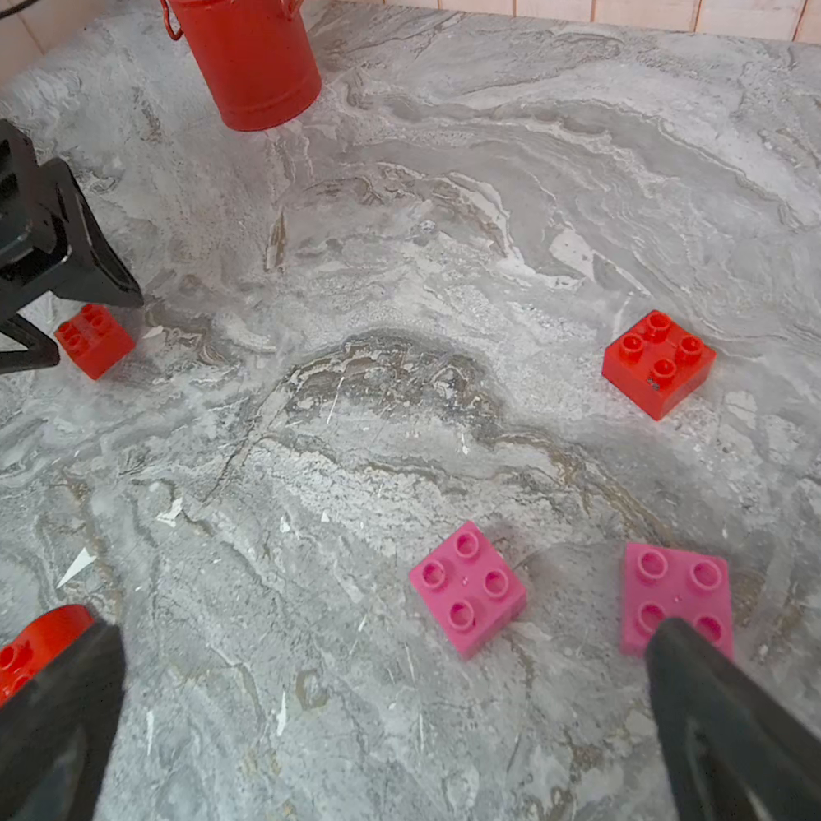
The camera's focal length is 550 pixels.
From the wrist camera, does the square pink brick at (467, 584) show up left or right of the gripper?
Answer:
I'm going with right.
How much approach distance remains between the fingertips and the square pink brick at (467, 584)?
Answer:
I'd say 8.4 centimetres.
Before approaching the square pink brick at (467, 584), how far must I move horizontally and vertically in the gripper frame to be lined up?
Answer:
It's 2.8 centimetres to the right and 8.1 centimetres down.
